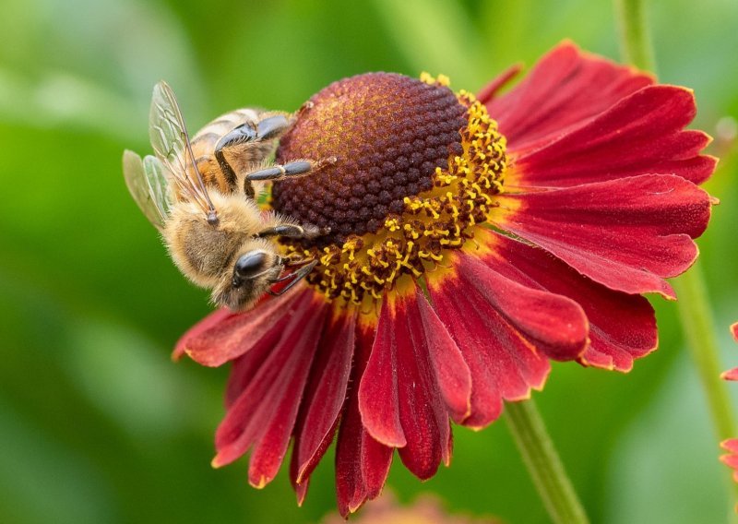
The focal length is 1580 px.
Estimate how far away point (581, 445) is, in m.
0.14
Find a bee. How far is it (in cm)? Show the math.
Position in the image: (219, 199)
Edge pixels: (160, 83), (272, 293)
Apparent size = √((272 - 160)² + (293 - 83)²) = 238 px
Actual size ≈ 1.6 cm
Distance from the camera = focal length · actual size / apparent size = 1580 · 1.6 / 238 = 10.6 cm
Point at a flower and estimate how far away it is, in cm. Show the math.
Position in the image: (456, 260)
Edge pixels: (216, 441), (688, 90)
Apparent size = √((688 - 216)² + (441 - 90)²) = 588 px
Actual size ≈ 3.8 cm
Distance from the camera = focal length · actual size / apparent size = 1580 · 3.8 / 588 = 10.2 cm
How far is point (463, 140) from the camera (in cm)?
10.6
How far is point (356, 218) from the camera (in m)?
0.10
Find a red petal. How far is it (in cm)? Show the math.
Position in the image: (614, 228)
Edge pixels: (493, 219), (699, 233)
Apparent size = √((699 - 493)² + (233 - 219)²) = 206 px
Actual size ≈ 1.3 cm
Distance from the camera = focal length · actual size / apparent size = 1580 · 1.3 / 206 = 10.0 cm
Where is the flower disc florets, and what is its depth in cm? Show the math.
Position in the image: (390, 178)
Edge pixels: (309, 281), (462, 91)
Apparent size = √((462 - 309)² + (281 - 91)²) = 244 px
Actual size ≈ 1.6 cm
Distance from the camera = focal length · actual size / apparent size = 1580 · 1.6 / 244 = 10.4 cm
